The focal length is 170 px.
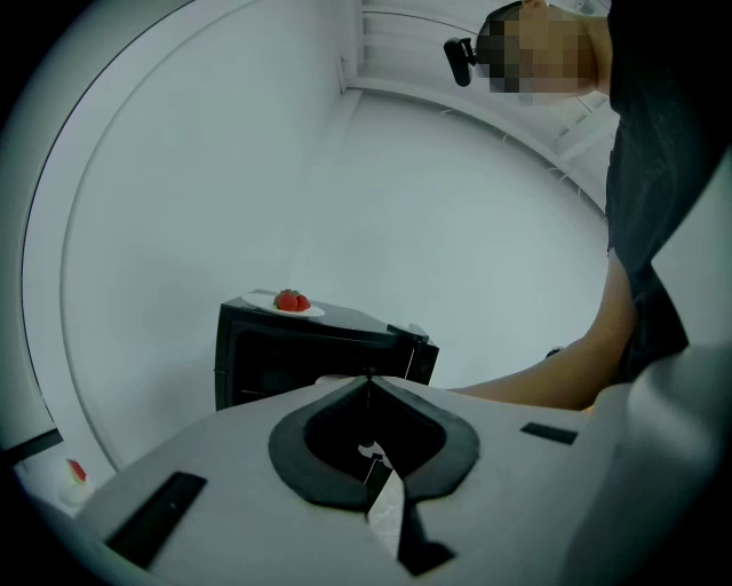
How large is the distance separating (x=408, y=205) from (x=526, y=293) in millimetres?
1143

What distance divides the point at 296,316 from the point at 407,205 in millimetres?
1042

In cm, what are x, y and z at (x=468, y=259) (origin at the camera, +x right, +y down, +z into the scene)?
(68.0, -22.0, 105.6)

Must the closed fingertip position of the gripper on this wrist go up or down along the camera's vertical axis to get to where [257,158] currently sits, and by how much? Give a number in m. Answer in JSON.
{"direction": "up", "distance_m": 0.632}

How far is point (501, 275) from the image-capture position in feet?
3.500

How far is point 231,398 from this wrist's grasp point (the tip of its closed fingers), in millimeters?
294

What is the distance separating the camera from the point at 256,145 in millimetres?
523

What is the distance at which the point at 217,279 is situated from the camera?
1.778ft

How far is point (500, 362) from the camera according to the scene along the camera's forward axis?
1080 millimetres

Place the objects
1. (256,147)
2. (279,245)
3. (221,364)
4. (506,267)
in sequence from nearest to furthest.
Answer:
(221,364), (256,147), (279,245), (506,267)

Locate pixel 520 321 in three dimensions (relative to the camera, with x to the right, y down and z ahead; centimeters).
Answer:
(120.1, 22.9, 107.9)

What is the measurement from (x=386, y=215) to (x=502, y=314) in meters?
1.087

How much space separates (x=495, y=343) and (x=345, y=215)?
1.383 meters

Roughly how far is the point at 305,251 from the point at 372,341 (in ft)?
2.822

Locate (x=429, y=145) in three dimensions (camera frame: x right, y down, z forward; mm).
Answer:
(469, -1103, 1032)

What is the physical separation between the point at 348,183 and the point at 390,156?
378 millimetres

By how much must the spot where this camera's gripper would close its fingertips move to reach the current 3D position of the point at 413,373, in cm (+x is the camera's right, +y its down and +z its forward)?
(8.8, 11.8, 22.5)

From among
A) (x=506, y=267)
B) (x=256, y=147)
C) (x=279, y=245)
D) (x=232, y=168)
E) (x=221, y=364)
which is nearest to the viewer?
(x=221, y=364)

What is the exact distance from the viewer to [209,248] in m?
0.484

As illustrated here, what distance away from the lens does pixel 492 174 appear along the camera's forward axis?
1.052m

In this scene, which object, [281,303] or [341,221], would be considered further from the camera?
[341,221]

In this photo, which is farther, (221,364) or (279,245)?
(279,245)

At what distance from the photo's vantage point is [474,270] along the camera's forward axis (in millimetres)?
1059

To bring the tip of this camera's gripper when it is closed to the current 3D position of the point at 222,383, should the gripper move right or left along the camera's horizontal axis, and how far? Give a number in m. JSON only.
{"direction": "left", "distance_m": 0.246}

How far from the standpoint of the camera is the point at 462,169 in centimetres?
104.4

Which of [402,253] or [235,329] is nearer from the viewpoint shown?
[235,329]

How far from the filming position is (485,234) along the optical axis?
1.057 meters
